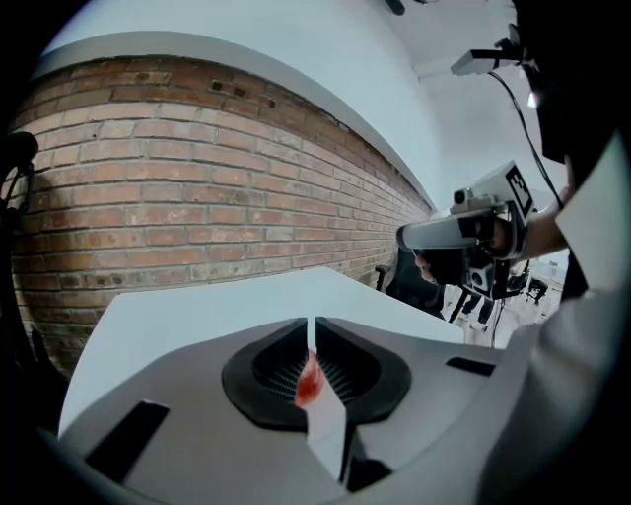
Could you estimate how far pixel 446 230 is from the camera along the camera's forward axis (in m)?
0.11

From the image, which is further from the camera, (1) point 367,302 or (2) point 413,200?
(2) point 413,200

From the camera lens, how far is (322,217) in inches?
25.39

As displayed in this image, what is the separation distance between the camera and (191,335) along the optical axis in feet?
0.72

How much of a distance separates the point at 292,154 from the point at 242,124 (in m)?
0.20

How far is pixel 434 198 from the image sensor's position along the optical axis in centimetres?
169.7

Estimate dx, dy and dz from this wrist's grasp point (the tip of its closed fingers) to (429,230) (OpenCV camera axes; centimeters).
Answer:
(10.0, -7.3, 1.0)

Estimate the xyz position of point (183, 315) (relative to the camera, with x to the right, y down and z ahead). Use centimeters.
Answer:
(-30.3, 14.9, 26.1)

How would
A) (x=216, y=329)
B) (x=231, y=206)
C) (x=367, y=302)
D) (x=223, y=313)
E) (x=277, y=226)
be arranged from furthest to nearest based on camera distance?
(x=277, y=226) > (x=367, y=302) > (x=231, y=206) > (x=223, y=313) > (x=216, y=329)

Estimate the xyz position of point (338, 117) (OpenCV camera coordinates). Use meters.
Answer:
(0.098, -0.556, 0.496)

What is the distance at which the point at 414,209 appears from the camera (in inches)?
60.23

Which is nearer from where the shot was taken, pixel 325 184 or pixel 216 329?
pixel 216 329

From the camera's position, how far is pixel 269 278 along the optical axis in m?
0.52

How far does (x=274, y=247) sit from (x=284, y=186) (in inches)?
8.60

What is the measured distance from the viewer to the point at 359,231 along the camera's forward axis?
0.85 metres

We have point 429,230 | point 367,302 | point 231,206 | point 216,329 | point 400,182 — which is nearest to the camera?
point 429,230

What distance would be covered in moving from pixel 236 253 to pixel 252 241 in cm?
6.9

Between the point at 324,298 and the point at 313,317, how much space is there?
0.323 ft

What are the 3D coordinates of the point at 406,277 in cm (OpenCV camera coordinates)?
(76.1, 22.5, 111.6)

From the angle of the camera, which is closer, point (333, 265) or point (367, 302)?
point (367, 302)

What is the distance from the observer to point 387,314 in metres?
0.38

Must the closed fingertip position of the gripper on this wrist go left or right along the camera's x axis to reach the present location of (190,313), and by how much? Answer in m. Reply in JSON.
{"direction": "left", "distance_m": 0.302}

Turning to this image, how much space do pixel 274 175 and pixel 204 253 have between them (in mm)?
336

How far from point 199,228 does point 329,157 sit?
57.0 cm

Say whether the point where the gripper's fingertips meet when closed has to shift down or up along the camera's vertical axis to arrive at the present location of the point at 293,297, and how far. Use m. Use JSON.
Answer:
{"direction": "down", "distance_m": 0.085}

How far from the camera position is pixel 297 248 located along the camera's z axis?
0.59 metres

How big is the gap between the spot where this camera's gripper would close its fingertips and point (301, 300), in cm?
32.3
